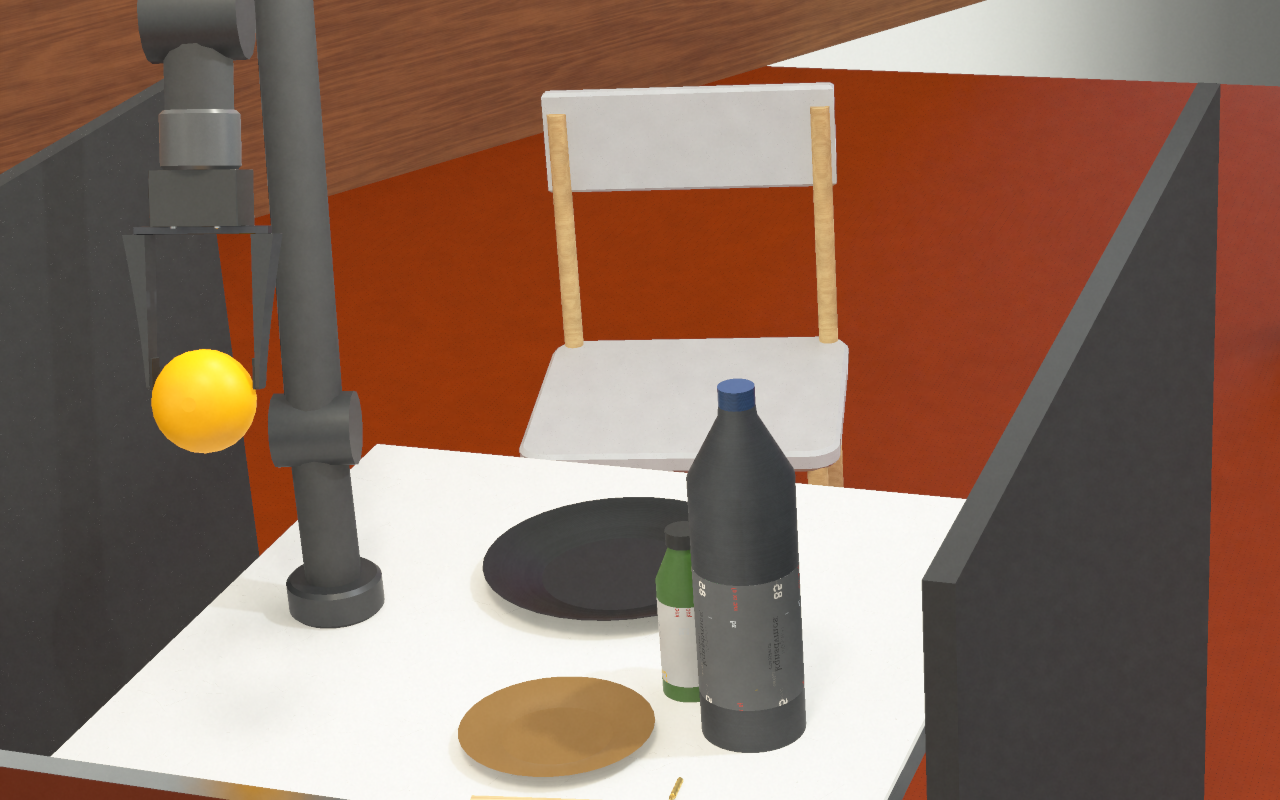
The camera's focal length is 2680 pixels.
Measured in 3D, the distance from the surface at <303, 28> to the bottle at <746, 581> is 0.63 metres.
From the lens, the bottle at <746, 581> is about 2.15 metres away.
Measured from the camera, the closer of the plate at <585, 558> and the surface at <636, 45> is the plate at <585, 558>.
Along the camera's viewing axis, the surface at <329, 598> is 2.45 metres out.
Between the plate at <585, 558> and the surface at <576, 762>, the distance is 0.38 metres.
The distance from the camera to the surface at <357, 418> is 2.44 metres.
